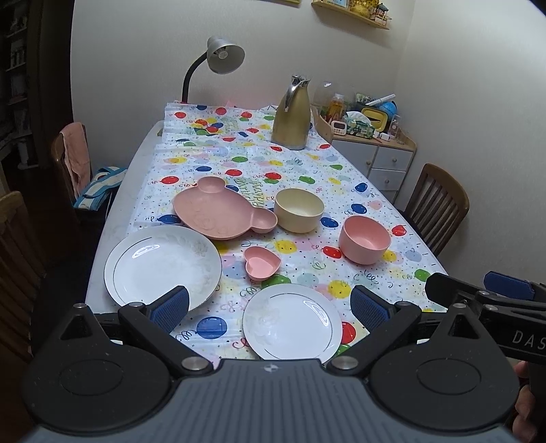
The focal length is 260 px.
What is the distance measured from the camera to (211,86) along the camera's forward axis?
1.104 meters

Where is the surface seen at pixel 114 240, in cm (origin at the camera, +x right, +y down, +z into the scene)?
(-32.0, 2.7, 45.7)

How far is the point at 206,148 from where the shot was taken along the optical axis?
2.662 feet

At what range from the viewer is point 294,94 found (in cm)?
81.5

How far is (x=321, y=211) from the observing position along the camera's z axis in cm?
56.4

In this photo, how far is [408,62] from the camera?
116.7 centimetres

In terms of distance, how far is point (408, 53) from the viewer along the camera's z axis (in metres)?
1.145

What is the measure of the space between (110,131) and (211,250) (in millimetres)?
1098

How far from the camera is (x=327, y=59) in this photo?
1149 millimetres

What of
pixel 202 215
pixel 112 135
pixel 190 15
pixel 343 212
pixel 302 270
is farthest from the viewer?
pixel 112 135

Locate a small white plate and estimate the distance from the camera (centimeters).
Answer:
(292,322), 38.5 centimeters

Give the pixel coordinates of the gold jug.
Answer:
(292, 114)

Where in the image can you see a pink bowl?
(364,239)

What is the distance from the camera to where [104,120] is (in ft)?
3.366

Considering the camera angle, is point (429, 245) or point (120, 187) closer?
point (120, 187)

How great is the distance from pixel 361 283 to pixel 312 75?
1177 mm

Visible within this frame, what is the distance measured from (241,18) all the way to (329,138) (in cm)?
74.4

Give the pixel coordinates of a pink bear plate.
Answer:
(224, 213)

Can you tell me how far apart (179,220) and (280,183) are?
30.8cm

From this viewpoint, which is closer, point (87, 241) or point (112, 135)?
point (87, 241)

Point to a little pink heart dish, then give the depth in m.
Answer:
(262, 263), 0.476 m

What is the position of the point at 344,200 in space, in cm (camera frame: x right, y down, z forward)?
(21.3, -7.7, 70.8)

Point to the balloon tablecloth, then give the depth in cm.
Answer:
(307, 164), 85.5 cm
